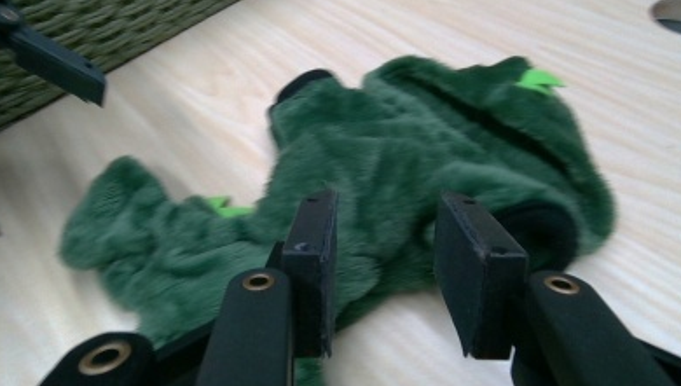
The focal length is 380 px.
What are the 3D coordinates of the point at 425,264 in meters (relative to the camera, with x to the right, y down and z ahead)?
(0.037, 0.032, 0.167)

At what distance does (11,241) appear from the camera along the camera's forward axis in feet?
0.736

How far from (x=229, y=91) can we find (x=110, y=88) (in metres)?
0.098

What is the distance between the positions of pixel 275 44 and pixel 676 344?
0.985ft

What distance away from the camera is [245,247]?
6.81 inches

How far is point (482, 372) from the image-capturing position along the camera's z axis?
15.8 cm

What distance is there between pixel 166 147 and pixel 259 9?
157mm

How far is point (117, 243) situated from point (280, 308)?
0.510 feet

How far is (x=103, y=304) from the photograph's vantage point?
0.640ft

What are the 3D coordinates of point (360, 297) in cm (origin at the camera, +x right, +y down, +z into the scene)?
(0.9, 4.7, 17.1)

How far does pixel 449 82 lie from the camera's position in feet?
0.675

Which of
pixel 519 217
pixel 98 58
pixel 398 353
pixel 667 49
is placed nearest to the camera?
pixel 519 217

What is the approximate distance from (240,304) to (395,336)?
124 millimetres

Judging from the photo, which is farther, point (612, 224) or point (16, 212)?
point (16, 212)

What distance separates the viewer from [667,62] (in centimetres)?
24.3

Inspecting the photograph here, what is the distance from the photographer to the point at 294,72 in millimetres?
277

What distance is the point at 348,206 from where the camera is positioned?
6.40 inches

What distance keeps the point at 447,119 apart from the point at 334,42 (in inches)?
5.06

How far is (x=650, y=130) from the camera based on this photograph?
21.5 centimetres

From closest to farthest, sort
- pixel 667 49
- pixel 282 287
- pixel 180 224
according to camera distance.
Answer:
pixel 282 287
pixel 180 224
pixel 667 49

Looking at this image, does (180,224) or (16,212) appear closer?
(180,224)

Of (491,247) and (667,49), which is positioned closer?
(491,247)

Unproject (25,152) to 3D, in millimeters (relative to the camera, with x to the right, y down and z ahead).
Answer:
(-217, -28, 264)
